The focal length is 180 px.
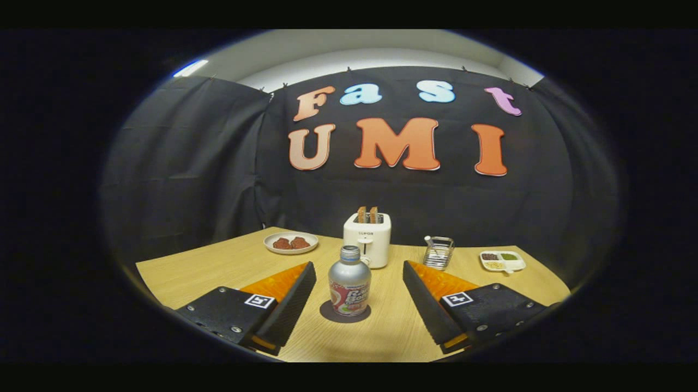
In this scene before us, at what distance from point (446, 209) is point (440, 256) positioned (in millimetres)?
317

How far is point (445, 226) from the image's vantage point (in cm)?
72.0

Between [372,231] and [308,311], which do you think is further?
[372,231]

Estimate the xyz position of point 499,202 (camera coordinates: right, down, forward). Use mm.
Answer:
(653, -2, 606)

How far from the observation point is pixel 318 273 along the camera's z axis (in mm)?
470

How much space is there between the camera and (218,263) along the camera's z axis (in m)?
0.430

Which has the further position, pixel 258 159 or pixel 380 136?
pixel 258 159

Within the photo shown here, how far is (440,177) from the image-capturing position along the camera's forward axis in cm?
69.6

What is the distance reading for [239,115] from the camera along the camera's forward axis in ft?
2.579

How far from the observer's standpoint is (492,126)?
1.812ft

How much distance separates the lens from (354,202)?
2.807 feet

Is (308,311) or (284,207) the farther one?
(284,207)

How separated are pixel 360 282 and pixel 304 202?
0.775m

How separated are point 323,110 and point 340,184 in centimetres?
47.9

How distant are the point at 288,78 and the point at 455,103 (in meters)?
1.104

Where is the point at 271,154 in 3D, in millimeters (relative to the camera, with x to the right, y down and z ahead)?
(-504, -338, 971)

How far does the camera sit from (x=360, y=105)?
757 millimetres

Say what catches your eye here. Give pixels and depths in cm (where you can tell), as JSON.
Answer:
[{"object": "silver bottle", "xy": [349, 281], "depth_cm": 25.5}, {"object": "wooden table", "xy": [217, 267], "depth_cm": 40.8}, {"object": "plate", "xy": [291, 252], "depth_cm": 58.0}, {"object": "small wire basket", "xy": [439, 253]}, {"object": "dark round coaster", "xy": [331, 313], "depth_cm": 29.4}, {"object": "white toaster", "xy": [368, 239], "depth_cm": 49.5}]
